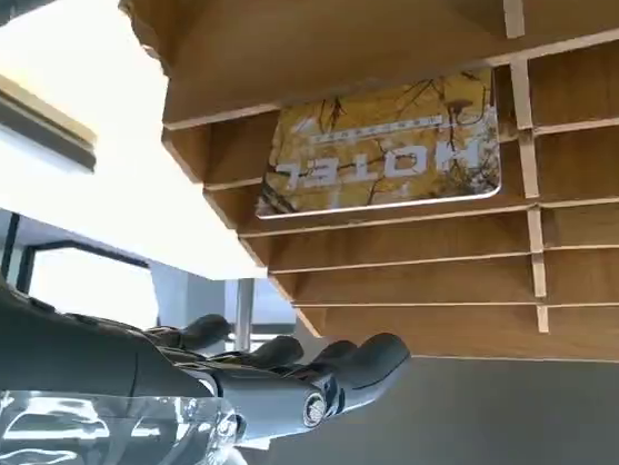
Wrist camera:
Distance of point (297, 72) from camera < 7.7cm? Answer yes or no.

No.

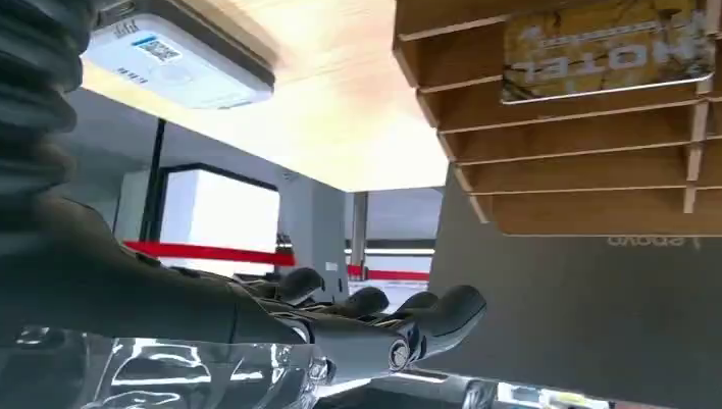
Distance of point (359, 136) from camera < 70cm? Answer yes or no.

Yes.

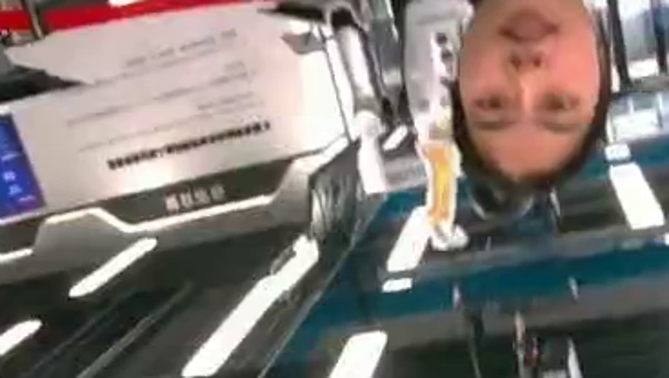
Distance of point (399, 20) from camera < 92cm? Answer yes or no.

No.

